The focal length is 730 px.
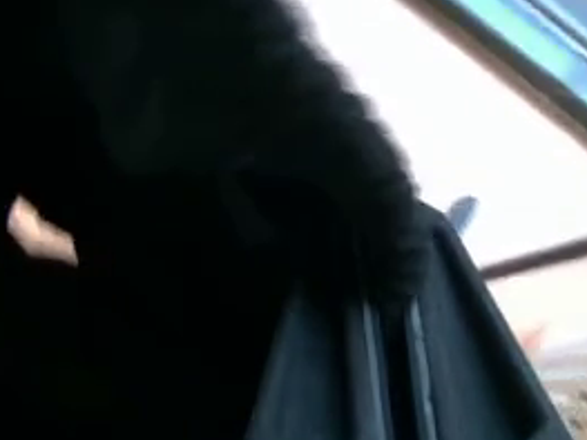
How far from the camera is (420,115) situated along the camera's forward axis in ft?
3.91

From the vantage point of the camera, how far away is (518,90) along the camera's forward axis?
123.1 cm

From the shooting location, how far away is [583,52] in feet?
3.92

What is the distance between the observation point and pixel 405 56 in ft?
3.96

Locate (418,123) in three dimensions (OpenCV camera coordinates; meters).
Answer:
(0.209, -0.159, 1.188)

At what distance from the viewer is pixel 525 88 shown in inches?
48.55

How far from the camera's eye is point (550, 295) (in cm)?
118.1

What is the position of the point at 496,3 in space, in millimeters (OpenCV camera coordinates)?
(339, -359, 1188)

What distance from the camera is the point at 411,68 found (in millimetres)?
1205

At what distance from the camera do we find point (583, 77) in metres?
1.19

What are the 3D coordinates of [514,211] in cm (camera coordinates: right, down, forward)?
(37.1, -1.5, 118.6)

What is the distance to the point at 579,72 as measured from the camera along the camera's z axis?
3.901 ft
